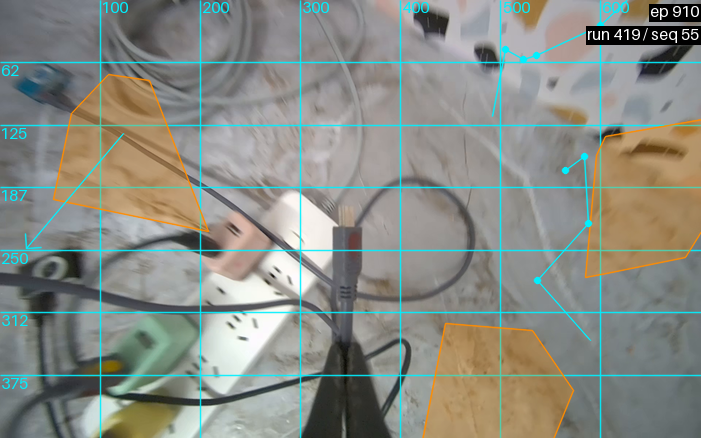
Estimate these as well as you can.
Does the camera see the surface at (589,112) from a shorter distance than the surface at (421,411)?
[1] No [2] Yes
1

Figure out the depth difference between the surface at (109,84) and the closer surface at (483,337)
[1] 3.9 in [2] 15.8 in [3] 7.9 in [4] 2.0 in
4

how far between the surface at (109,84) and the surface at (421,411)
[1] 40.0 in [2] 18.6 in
2

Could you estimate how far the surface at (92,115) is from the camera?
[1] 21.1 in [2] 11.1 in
2

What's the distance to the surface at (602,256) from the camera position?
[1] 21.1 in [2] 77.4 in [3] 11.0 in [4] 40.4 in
3

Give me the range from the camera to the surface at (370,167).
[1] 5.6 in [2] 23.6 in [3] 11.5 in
3

